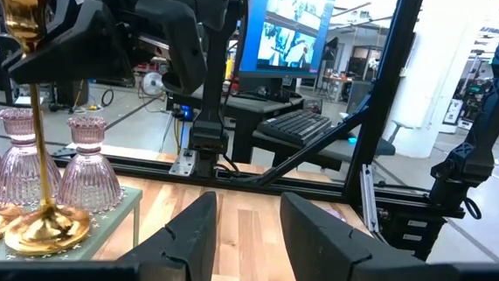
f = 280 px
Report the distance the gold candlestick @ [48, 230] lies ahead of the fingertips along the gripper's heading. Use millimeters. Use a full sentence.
The forward distance from the fingertips along the gripper's axis to the gold candlestick @ [48, 230] is 107 millimeters.

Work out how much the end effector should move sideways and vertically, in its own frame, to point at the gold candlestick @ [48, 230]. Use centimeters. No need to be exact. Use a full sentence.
The alignment correction needed for the gold candlestick @ [48, 230] in the gripper frame is 16 centimeters to the left and 9 centimeters down.

